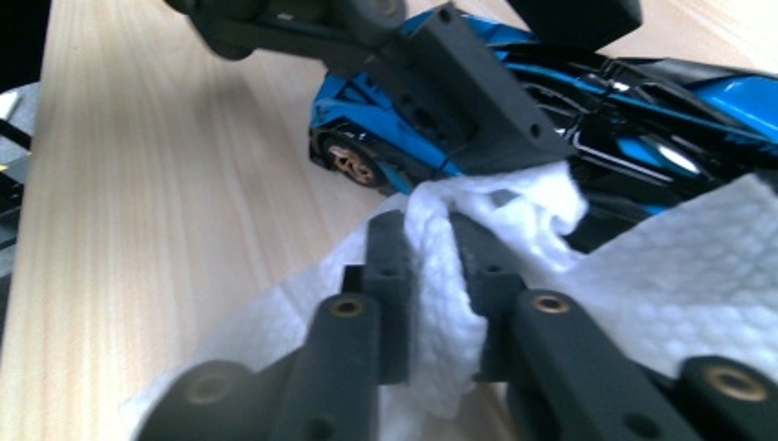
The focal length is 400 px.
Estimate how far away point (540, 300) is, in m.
0.06
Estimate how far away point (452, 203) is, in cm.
8.5
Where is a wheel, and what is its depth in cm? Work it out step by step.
Position in the image: (344, 155)
Opposite edges: (327, 138), (375, 186)
Apparent size = √((375 - 327)² + (186 - 138)²) = 68 px
Physical size ≈ 2.1 cm
Depth = focal length · physical size / apparent size = 400 · 2.1 / 68 = 12.4 cm
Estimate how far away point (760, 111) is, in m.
0.09
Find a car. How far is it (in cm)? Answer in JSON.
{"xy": [665, 122], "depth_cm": 9.0}
